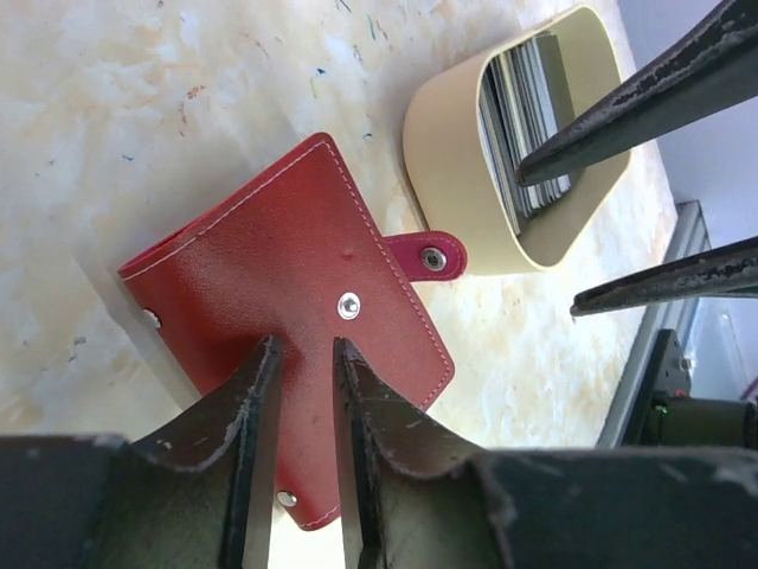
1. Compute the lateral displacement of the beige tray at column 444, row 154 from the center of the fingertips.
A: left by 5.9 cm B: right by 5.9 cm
B
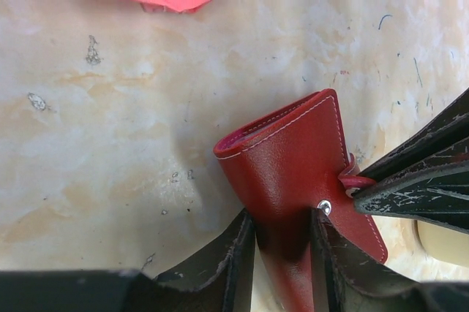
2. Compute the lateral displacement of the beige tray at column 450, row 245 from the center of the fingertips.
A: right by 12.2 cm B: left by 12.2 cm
A
